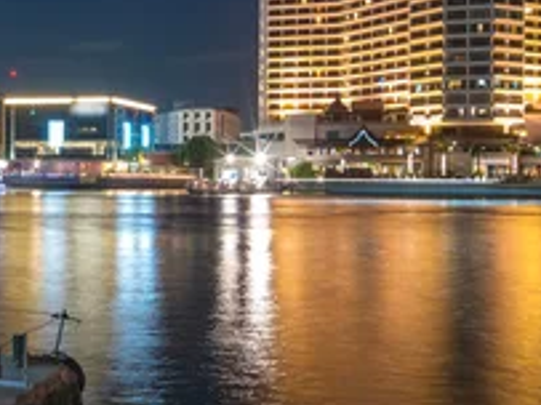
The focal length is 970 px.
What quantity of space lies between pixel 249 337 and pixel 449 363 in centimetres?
623

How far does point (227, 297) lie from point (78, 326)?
387 inches

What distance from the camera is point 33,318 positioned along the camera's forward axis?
110 ft

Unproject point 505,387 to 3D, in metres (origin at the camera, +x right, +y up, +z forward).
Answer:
(5.42, -4.39, 25.50)

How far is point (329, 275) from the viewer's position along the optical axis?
160 feet

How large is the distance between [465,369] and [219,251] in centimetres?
3404

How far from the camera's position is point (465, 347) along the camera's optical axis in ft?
100

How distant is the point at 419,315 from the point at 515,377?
9.97 metres

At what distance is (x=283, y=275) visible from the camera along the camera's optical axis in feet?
159

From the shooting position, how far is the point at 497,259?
191 feet

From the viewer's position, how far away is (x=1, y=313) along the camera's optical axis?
113 feet

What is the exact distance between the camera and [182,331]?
104ft

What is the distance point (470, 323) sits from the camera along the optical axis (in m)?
35.2

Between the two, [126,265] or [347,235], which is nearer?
[126,265]

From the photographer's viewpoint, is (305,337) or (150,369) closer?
(150,369)

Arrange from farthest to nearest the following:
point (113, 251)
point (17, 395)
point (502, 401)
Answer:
point (113, 251) > point (502, 401) > point (17, 395)

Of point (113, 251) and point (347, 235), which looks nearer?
point (113, 251)

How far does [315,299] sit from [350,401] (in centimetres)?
1682

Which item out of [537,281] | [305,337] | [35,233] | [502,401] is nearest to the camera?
[502,401]

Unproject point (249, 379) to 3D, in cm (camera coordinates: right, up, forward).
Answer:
(-63, -443, 2525)

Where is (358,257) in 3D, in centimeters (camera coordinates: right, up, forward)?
(479, -309, 5883)

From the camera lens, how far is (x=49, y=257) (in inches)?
2194

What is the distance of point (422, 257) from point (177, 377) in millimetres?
36067
